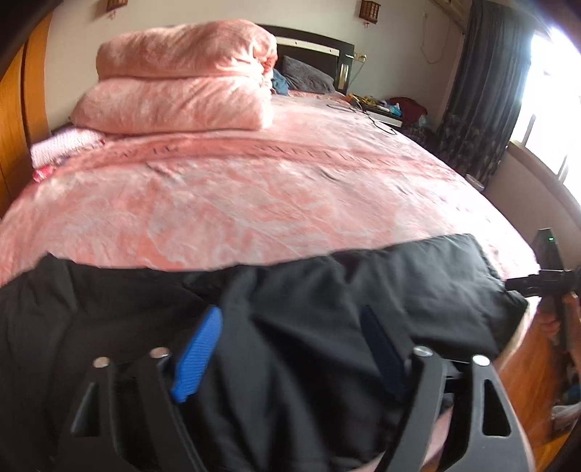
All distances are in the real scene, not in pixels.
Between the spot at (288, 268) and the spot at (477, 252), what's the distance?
Just about 33.5 cm.

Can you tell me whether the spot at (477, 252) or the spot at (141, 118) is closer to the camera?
The spot at (477, 252) is closer to the camera.

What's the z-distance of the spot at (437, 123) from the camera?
About 206.9 cm.

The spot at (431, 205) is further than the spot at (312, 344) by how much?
By about 26.3 cm.

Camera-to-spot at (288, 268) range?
21.9 cm, roughly.

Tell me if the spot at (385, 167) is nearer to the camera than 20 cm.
No.

